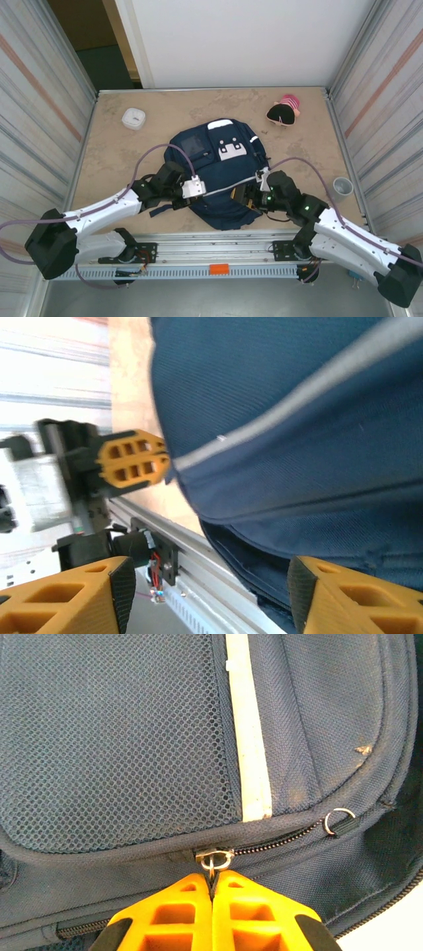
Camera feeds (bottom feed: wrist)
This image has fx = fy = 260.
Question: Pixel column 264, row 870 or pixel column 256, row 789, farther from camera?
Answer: pixel column 264, row 870

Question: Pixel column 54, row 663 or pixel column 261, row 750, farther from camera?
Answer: pixel column 54, row 663

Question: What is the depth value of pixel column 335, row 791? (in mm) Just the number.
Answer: 96

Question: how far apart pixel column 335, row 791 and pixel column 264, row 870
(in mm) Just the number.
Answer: 46

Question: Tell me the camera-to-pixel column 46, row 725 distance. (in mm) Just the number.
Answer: 105

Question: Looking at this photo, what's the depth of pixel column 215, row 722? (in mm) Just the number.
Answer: 96

